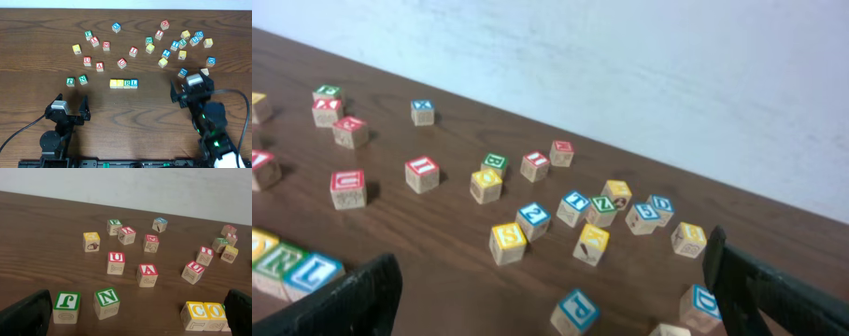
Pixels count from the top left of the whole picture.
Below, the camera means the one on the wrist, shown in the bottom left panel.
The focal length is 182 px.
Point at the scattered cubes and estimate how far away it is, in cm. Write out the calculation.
Location: (147, 274)
Endpoints: (147, 263), (147, 287)
Size in pixels = 287 - 263 = 24 px
Physical size ~ 4.2 cm
Distance = focal length * physical size / size in pixels = 182 * 4.2 / 24 = 31.8 cm
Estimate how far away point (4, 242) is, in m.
0.358
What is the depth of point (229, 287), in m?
0.374
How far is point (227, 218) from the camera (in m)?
0.695
